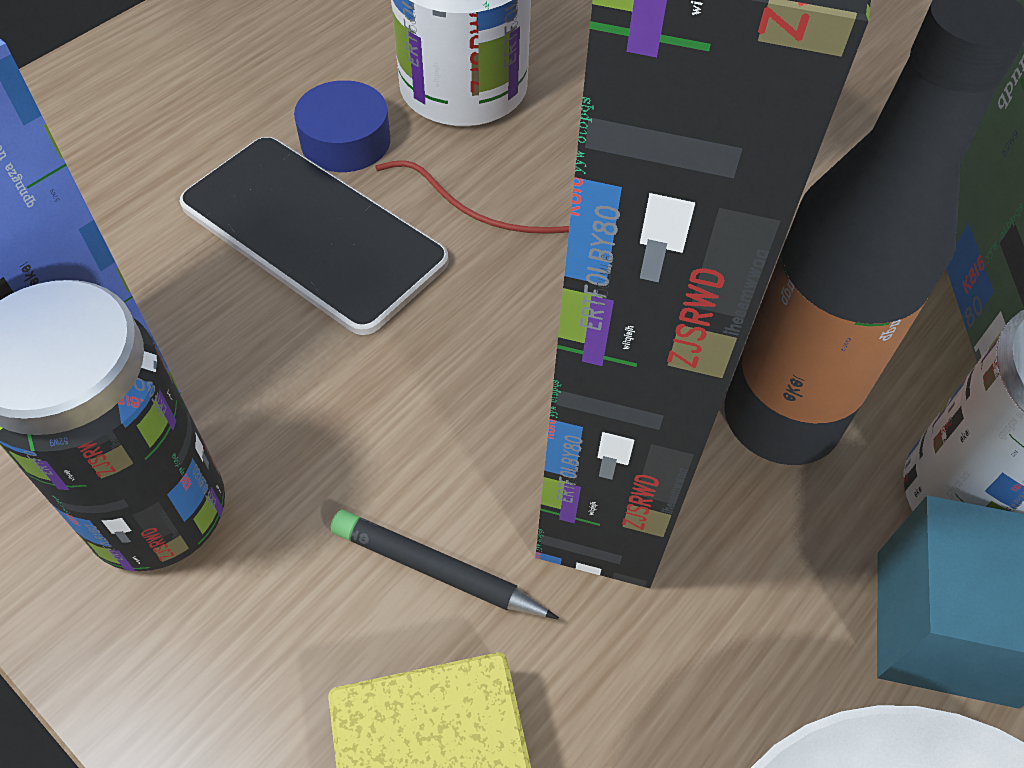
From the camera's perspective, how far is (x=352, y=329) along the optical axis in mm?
499

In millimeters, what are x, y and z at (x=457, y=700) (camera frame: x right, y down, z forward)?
(-21, 124, 373)

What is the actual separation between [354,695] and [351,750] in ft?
0.068

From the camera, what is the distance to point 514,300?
0.517 meters

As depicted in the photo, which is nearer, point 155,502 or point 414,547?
point 155,502

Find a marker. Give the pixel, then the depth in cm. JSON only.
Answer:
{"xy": [435, 564], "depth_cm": 42.0}

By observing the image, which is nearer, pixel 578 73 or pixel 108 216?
pixel 108 216

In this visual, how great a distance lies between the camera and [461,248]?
537 mm

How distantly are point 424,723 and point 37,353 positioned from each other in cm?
19.7

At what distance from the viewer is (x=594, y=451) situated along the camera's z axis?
34.1 cm

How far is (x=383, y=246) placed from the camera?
20.71 inches

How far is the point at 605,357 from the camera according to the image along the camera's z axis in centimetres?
29.3

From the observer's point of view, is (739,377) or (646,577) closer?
(646,577)

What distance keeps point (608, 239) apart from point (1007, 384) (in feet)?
0.671

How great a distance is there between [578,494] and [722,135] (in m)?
0.189

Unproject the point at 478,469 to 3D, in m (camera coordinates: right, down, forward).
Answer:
(-0.016, 0.041, 0.460)

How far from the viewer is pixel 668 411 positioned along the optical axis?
1.010 feet

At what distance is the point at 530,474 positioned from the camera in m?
0.459
